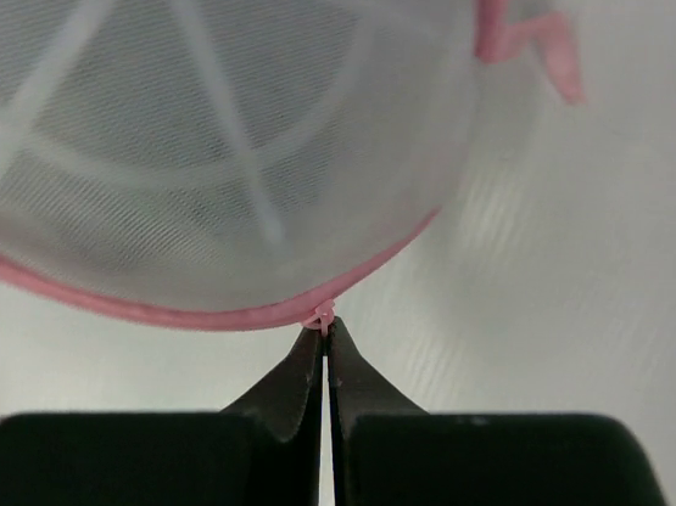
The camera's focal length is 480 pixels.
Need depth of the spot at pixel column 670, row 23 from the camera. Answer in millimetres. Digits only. 173
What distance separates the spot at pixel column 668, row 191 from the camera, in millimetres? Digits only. 187
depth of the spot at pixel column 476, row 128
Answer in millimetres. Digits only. 194
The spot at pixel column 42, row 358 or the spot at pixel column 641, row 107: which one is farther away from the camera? spot at pixel column 42, row 358
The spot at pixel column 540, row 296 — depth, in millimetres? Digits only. 207
